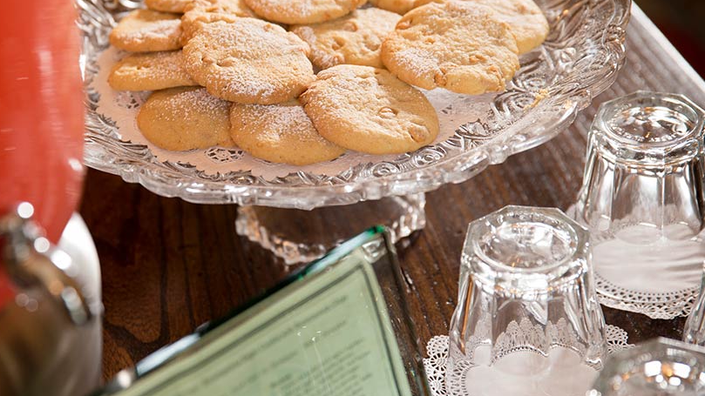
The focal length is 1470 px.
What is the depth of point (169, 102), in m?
0.81
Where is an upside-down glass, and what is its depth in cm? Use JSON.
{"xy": [526, 288], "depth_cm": 68.7}
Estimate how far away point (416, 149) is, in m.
0.77
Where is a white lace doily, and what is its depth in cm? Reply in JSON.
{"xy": [238, 159], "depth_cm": 78.3}
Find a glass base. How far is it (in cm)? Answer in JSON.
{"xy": [327, 224], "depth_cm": 85.1}
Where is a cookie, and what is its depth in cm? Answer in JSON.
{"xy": [369, 110], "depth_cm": 78.1}
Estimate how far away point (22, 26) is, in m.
0.55
